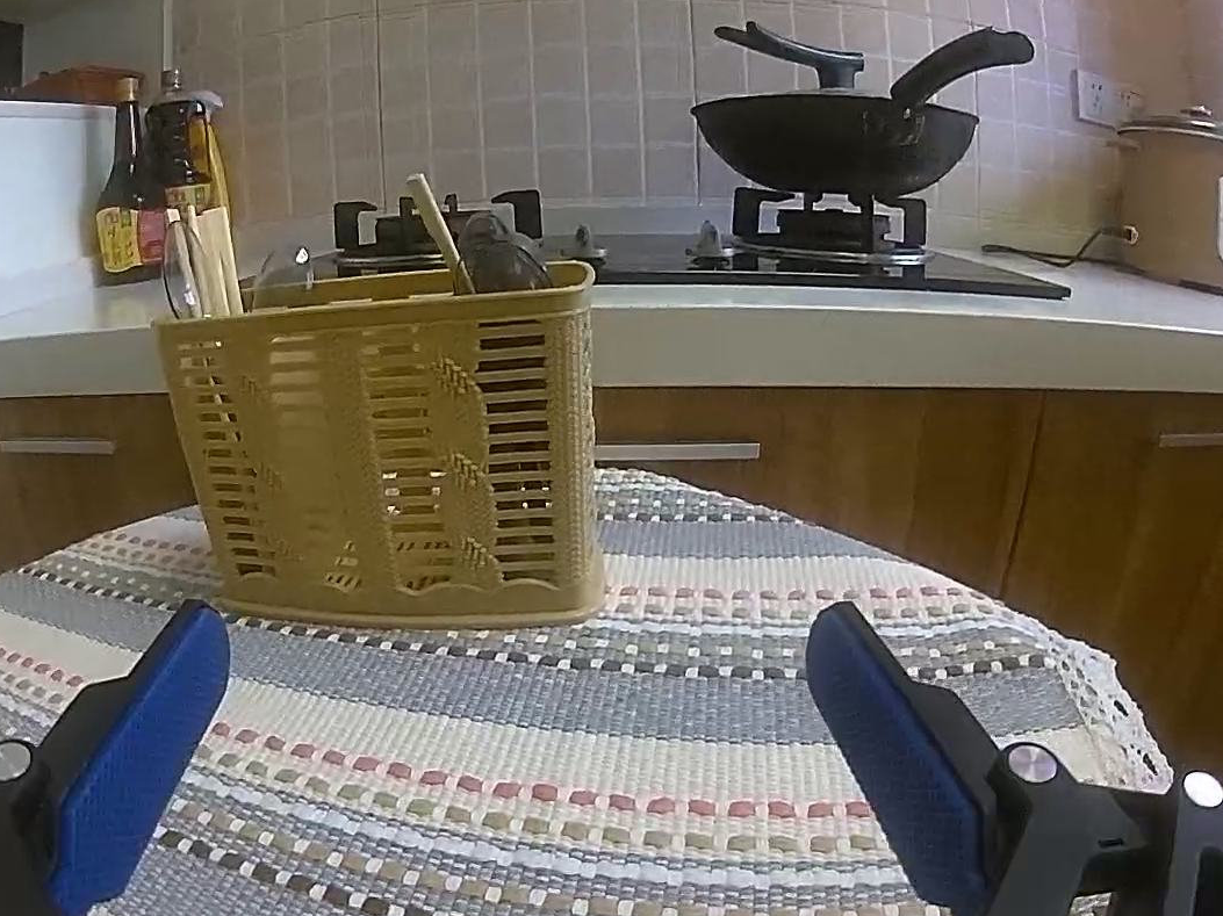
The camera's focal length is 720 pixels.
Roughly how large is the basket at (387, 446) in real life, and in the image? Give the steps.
True size ≈ 16.4 cm
Opposite edges: (373, 276), (395, 626)
Size in the image = √((395 - 373)² + (626 - 276)²) = 351 px
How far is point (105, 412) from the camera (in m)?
0.495
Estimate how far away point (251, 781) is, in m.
0.221
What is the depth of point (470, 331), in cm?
26.2
